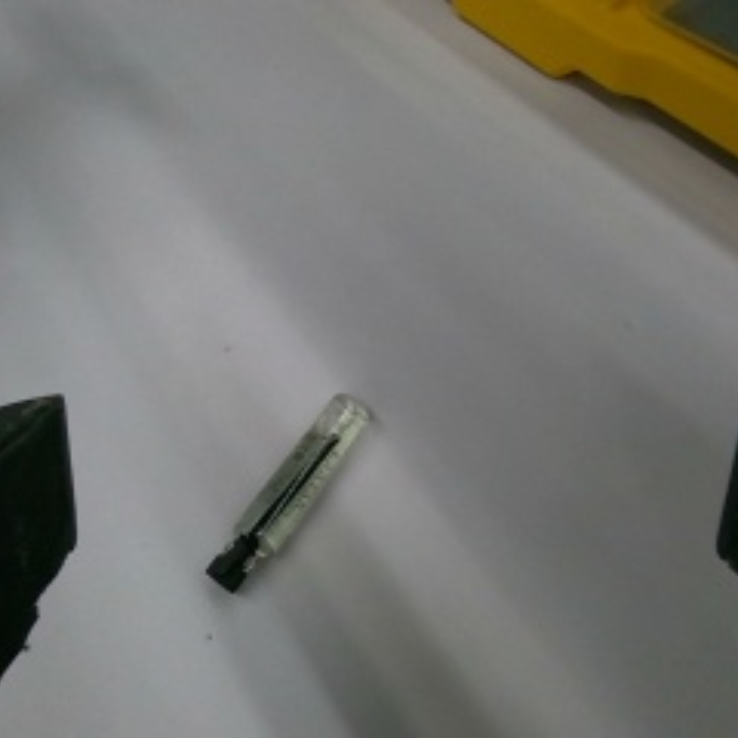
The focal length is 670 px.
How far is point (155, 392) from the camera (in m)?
0.183
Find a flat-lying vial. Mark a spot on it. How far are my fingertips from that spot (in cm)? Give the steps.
Where the fingertips would meet: pixel (380, 408), depth ≈ 11.2 cm
Flat-lying vial: pixel (293, 490), depth ≈ 15.7 cm
Forward = object depth - fingertip depth = 15.7 - 11.2 = 4.5 cm
Right of the fingertips ≈ -1.7 cm
Down from the fingertips ≈ 2.2 cm
Straight-line distance = √(forward² + right² + down²) = √(4.5² + (-1.7)² + 2.2²) = 5.3 cm
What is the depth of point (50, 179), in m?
0.234
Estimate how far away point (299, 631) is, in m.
0.146
